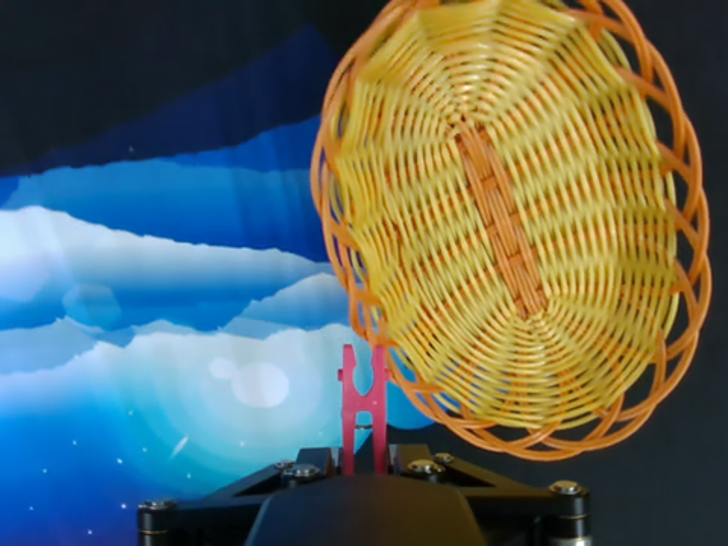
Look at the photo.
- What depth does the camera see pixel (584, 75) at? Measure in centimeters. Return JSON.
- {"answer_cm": 26.8}
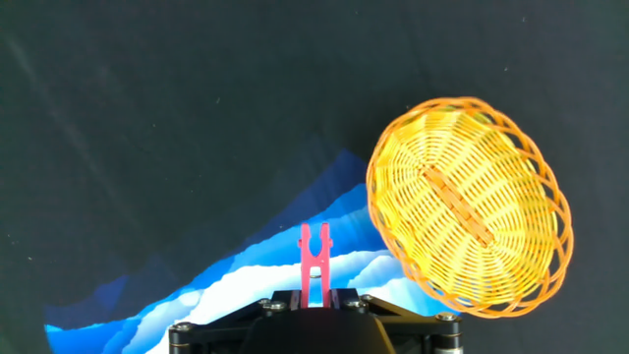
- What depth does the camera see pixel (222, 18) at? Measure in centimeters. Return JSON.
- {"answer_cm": 35.2}
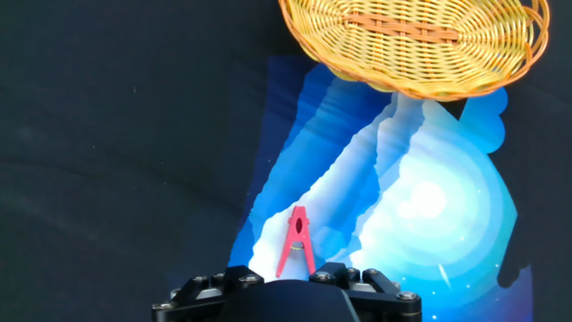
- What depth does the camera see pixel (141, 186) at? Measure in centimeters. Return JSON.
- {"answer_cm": 31.8}
